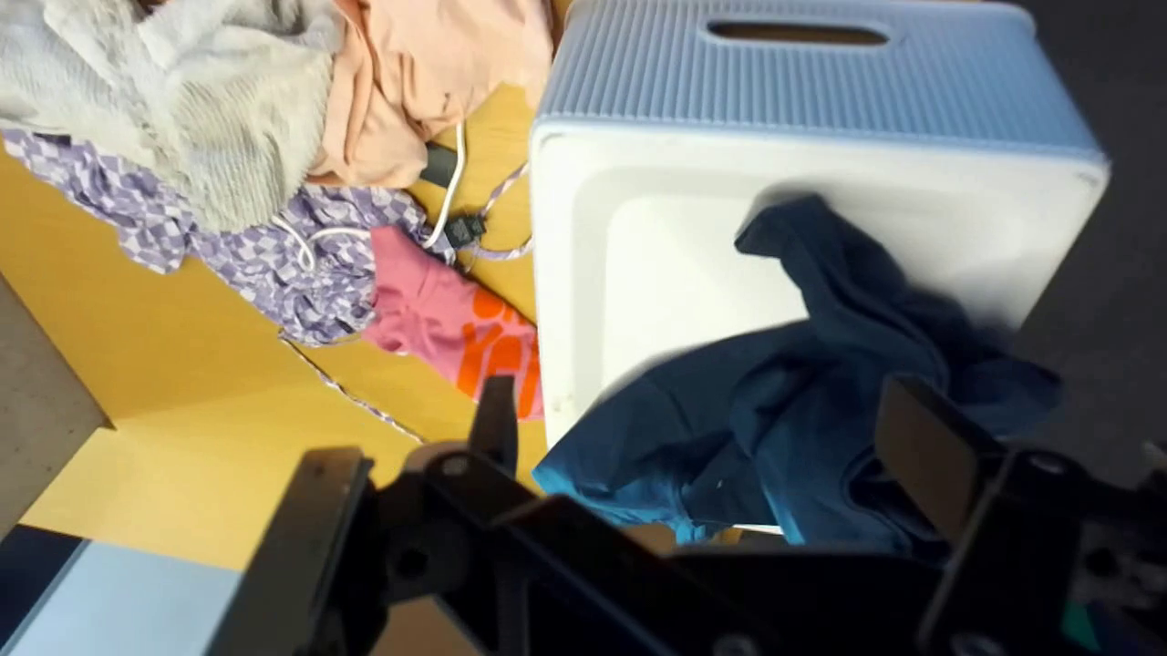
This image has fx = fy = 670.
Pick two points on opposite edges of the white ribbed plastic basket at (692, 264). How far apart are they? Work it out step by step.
Physical size ≈ 26.9 cm
Edge pixels: (533, 226), (1107, 185)
Apparent size = √((1107 − 533)² + (226 − 185)²) = 575 px
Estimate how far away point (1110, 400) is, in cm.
155.6
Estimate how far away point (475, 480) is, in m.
0.11
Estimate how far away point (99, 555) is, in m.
2.72
